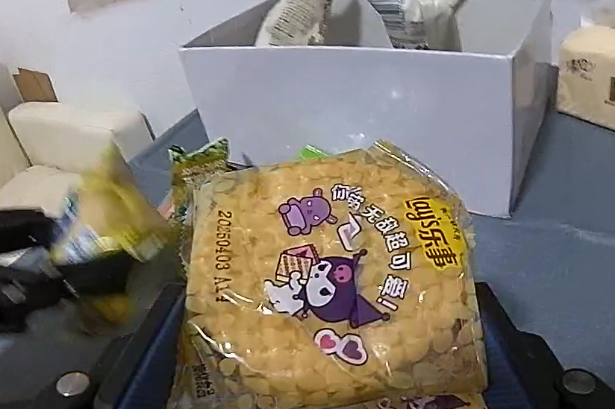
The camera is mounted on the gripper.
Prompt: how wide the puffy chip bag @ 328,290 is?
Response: 6.5 centimetres

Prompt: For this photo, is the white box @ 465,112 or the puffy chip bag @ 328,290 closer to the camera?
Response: the puffy chip bag

